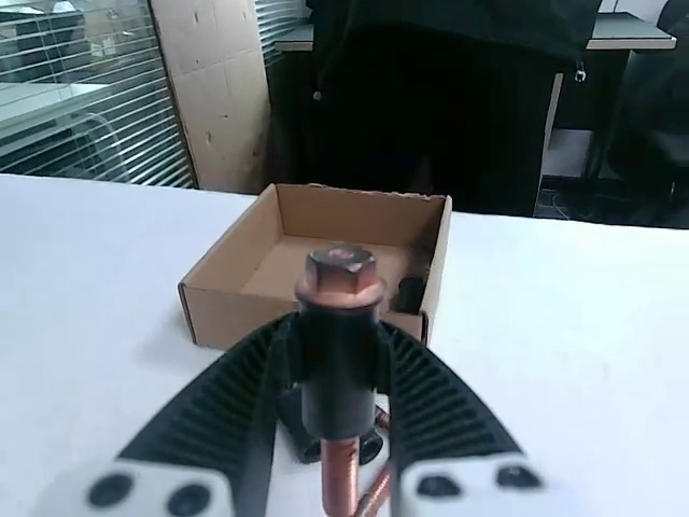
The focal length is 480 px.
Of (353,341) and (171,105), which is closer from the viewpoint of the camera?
(353,341)

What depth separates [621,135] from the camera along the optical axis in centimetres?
166.4

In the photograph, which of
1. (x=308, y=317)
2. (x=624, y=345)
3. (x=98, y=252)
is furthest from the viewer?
(x=98, y=252)

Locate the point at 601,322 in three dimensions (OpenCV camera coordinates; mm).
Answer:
(163, 42, 322)

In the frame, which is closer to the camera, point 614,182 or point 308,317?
point 308,317

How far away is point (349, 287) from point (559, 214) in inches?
69.07

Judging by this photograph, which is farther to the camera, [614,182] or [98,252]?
[614,182]

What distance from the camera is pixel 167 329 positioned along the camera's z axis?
0.327 meters

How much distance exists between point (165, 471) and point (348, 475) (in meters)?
0.080

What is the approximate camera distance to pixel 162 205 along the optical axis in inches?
19.37

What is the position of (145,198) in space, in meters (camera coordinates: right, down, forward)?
(-0.217, -0.063, 0.507)

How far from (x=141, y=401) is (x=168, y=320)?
72mm

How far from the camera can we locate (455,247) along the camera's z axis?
1.331 ft

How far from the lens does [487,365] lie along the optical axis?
29.2cm

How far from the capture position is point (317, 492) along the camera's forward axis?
22.7 cm

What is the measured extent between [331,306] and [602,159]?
6.285 feet

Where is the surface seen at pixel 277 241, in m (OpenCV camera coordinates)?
(-0.066, -0.015, 0.415)

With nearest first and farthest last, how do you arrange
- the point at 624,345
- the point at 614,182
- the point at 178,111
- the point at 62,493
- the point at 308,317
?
the point at 62,493
the point at 308,317
the point at 624,345
the point at 178,111
the point at 614,182

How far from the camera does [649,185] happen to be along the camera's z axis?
63.88 inches

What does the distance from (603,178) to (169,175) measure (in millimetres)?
1499

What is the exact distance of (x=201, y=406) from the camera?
9.6 centimetres

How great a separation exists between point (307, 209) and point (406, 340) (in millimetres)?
298

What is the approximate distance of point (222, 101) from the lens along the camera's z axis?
127.2 centimetres
